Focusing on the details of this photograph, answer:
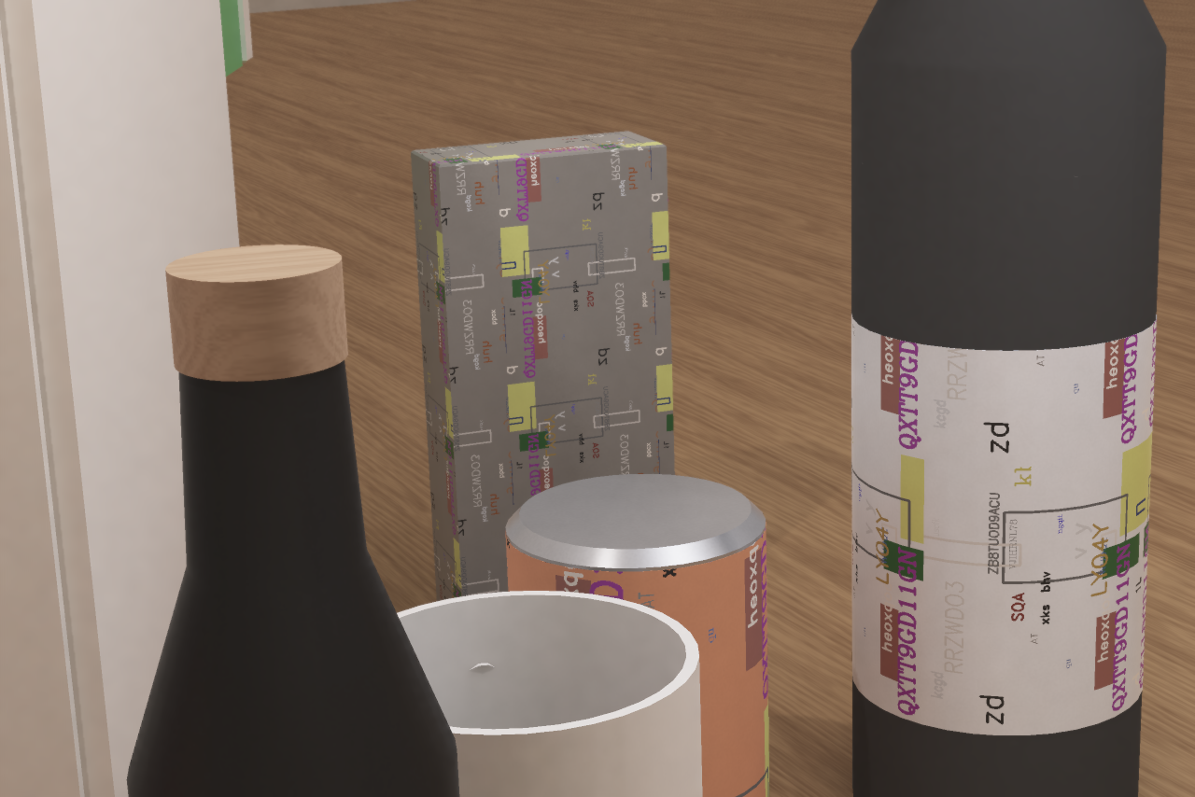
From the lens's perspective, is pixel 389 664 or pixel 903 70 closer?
pixel 389 664

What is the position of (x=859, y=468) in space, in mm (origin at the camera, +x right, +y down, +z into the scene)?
(77, 21, 636)

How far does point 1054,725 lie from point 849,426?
448 millimetres

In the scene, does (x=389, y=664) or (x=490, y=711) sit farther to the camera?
(x=490, y=711)

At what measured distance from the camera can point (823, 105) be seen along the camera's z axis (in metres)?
2.115

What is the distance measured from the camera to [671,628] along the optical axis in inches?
20.42

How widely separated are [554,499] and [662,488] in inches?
1.27

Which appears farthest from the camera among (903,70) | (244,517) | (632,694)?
(903,70)

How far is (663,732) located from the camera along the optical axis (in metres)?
0.481

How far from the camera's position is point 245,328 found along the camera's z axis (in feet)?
1.171

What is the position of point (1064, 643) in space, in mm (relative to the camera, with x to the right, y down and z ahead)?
(134, 70, 615)

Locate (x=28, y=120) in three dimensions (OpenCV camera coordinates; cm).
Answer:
(-13.0, -6.4, 49.2)

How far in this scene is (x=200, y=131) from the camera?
0.656 m

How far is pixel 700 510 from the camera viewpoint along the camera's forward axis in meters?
0.609

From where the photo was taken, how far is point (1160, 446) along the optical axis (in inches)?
39.93

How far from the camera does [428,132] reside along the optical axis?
6.669ft

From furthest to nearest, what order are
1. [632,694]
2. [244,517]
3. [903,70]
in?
[903,70] > [632,694] > [244,517]

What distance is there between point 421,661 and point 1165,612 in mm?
379

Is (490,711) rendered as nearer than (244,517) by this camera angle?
No

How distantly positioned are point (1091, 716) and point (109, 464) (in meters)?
0.290

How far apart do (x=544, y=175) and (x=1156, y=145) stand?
0.777 feet

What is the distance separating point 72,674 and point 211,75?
22.2 centimetres

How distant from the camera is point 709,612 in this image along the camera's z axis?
1.921 ft
